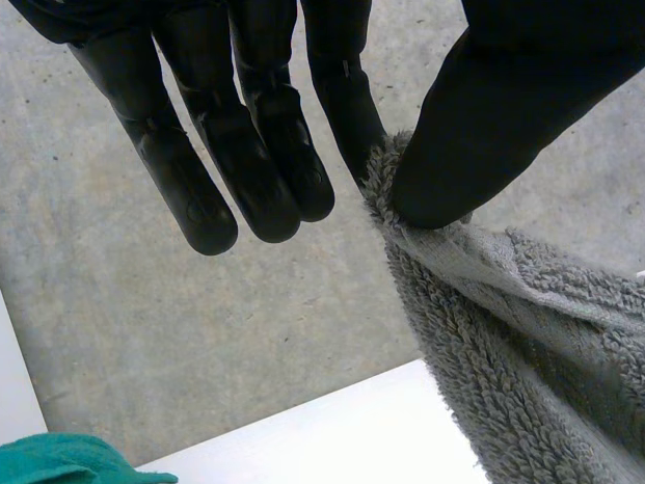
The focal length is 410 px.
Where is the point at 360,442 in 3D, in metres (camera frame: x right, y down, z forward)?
(0.041, 0.215, 0.431)

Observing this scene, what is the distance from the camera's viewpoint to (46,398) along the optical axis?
0.58 meters

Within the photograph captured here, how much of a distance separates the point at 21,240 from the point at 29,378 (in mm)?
198

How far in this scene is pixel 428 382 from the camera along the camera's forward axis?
1.749 feet

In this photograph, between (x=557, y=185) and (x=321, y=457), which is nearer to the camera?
(x=321, y=457)

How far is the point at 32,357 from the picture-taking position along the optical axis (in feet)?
1.91

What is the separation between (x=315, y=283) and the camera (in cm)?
63.1

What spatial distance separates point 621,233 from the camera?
692mm

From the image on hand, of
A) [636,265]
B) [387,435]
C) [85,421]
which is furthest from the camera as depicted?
[636,265]

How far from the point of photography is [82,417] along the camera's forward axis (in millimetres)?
586

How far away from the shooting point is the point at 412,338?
643mm

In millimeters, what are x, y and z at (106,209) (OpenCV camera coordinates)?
(-321, -49, 603)

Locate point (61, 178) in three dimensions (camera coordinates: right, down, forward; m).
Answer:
(-0.385, -0.094, 0.598)

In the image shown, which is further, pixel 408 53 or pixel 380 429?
pixel 408 53

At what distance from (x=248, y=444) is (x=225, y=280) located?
9.04 inches

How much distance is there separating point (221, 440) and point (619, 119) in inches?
32.78

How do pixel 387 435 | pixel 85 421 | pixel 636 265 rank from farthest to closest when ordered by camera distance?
pixel 636 265
pixel 85 421
pixel 387 435

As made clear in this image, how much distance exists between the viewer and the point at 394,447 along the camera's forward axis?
1.307ft

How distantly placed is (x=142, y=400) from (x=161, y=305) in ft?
0.47

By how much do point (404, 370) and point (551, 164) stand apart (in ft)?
1.39

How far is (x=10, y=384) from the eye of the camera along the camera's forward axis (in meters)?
0.53

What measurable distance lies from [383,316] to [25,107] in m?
0.62

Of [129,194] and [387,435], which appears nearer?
[387,435]
